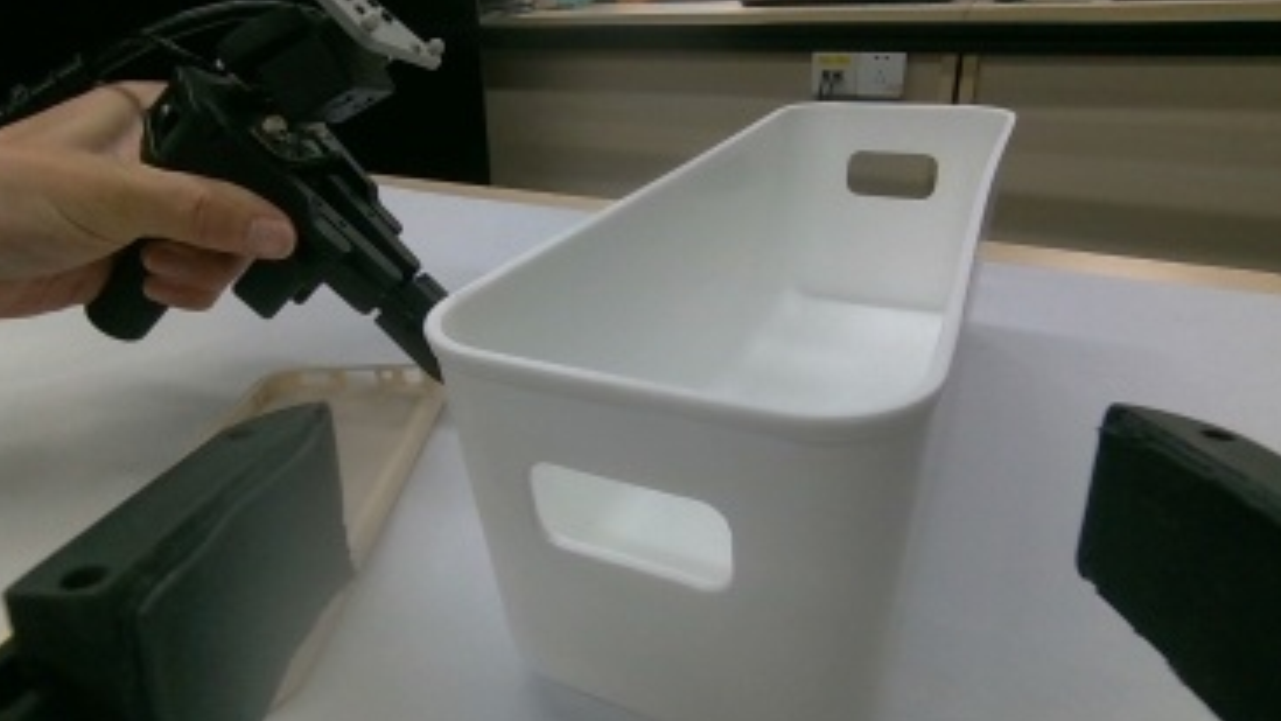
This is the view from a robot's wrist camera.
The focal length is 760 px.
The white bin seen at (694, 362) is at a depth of 29.2 cm.
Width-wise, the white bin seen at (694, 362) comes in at 9.3 cm.
